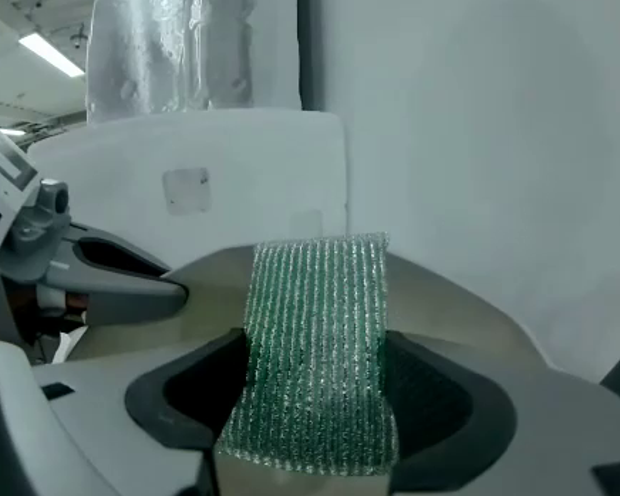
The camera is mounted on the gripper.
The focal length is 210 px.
The z-distance from the camera to the spot at pixel (448, 80) is 0.17 meters.
The z-distance from the camera to the spot at pixel (268, 213) is 0.31 meters.
The z-distance from the camera to the spot at pixel (330, 307) is 0.10 meters.
